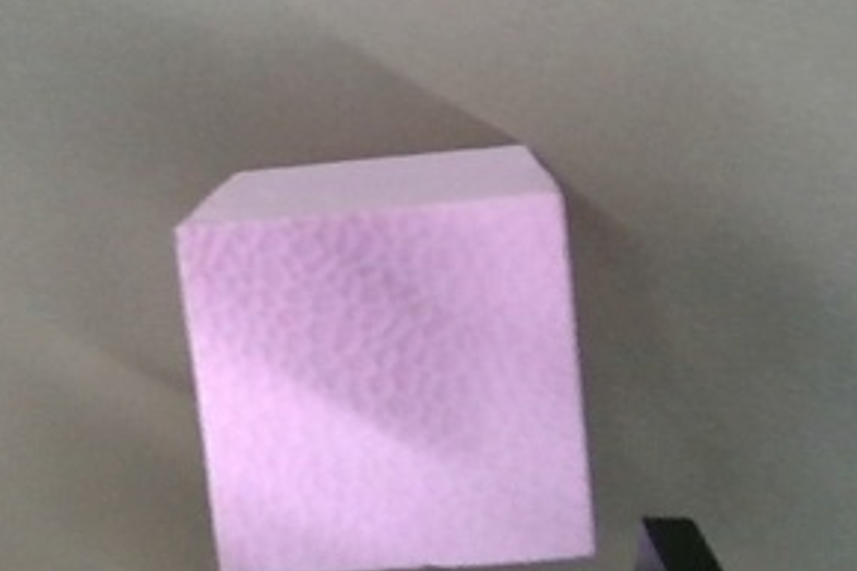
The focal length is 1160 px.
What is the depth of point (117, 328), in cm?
24.8
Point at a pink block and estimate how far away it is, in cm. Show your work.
Pixel: (382, 340)
Edges: (199, 384), (575, 348)
Apparent size = √((575 − 199)² + (384 − 348)²) = 378 px
Real size ≈ 6.0 cm
Depth = focal length × real size ÷ apparent size = 1160 × 6.0 ÷ 378 = 18.4 cm
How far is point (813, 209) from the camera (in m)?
0.237
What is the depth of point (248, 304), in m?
0.183
